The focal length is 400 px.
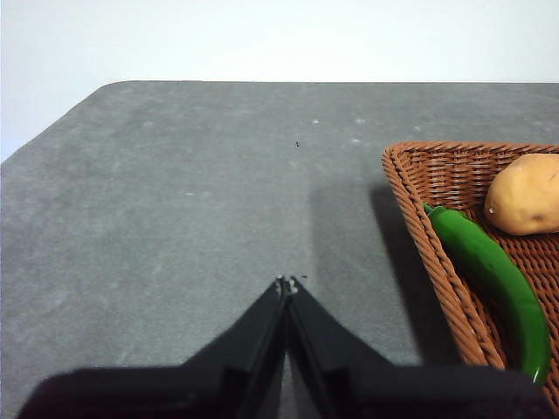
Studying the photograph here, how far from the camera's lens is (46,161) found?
18.21 inches

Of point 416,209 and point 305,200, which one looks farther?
point 305,200

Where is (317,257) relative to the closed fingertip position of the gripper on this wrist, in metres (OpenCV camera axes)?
(0.025, 0.010, 0.202)

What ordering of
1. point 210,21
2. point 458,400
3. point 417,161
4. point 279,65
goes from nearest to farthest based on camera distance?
point 458,400 → point 417,161 → point 210,21 → point 279,65

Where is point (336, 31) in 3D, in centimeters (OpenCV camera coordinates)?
(8.8, -31.0, 69.2)

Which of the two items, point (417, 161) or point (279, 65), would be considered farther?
point (279, 65)

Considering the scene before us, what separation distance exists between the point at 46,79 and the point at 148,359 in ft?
2.235

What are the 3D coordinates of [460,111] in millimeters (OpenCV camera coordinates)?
(267, -152, 611)

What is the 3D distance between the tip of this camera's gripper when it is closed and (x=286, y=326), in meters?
0.010

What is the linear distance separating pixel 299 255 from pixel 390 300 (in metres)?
0.082

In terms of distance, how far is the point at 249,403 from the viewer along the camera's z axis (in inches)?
2.88

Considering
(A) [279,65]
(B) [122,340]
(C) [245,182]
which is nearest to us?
(B) [122,340]

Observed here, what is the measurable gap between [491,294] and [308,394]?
21.2cm

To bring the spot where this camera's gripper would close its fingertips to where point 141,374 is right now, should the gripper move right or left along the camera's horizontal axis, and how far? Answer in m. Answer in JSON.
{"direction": "left", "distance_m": 0.021}

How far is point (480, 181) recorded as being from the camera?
364 millimetres

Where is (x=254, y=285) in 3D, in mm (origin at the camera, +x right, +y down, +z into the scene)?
(-24, 57, 299)

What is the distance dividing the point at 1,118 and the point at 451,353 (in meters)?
0.866

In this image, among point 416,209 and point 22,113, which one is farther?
point 22,113

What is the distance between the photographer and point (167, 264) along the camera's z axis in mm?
317

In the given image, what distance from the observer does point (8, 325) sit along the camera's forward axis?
0.871 ft

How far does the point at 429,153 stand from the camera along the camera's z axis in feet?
1.172

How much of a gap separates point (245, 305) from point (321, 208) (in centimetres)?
14.1

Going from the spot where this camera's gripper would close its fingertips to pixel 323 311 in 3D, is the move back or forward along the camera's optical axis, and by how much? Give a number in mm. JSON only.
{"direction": "back", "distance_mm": 19}

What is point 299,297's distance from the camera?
114 millimetres

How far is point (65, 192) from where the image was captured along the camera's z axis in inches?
16.00

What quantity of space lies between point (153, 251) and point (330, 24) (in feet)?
1.758

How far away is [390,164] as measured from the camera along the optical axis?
1.078ft
